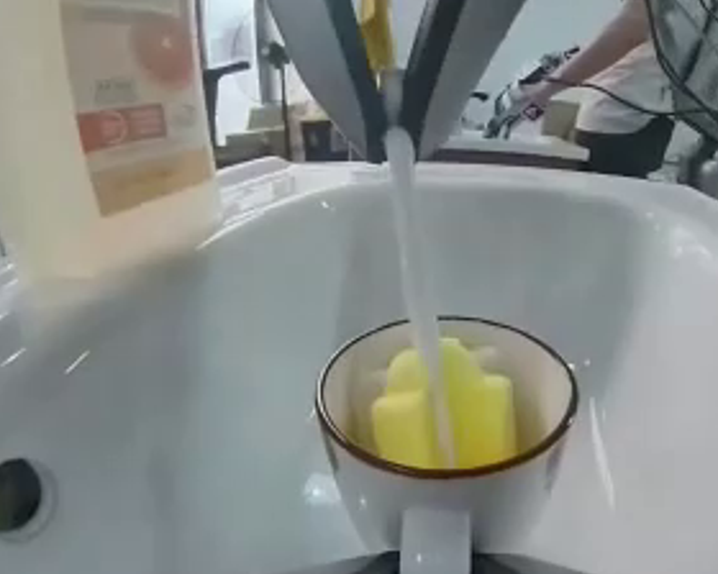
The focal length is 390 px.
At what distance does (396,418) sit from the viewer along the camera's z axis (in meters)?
0.109

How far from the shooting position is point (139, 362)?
5.31 inches

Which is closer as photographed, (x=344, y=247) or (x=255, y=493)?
(x=255, y=493)

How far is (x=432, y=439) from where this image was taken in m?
0.105

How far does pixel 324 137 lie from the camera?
3.318 meters

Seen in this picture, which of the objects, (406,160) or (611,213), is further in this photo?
(611,213)

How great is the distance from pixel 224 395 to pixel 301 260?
0.099m

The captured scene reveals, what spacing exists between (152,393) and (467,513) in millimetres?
118

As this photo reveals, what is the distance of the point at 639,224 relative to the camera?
212 millimetres

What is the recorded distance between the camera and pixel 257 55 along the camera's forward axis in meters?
3.528

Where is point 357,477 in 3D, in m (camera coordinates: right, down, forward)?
(-0.002, 0.053, 0.099)

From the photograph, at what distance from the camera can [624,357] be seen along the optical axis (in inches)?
7.43

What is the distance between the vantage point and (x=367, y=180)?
0.953ft

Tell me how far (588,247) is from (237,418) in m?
0.233

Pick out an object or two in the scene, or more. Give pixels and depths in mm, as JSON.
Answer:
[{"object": "cup", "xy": [493, 483], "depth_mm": 87}]

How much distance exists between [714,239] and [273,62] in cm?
366.5

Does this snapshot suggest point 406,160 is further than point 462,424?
Yes

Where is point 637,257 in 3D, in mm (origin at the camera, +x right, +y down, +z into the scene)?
(172, -25, 206)
